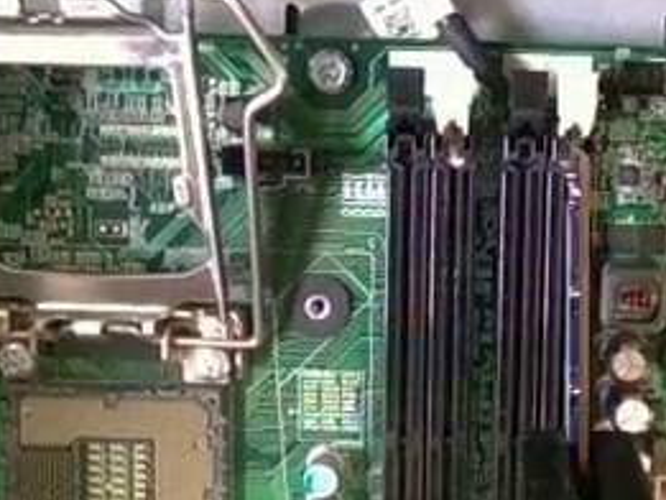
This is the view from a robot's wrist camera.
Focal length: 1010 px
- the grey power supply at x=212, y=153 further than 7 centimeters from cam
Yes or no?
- This photo doesn't show any grey power supply.
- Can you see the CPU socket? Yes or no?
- yes
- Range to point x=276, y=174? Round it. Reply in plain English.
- Roughly 19 centimeters.
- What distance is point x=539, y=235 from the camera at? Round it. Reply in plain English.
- It's roughly 17 centimeters from the lens.
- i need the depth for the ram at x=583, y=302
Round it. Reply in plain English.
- It's roughly 17 centimeters from the lens.
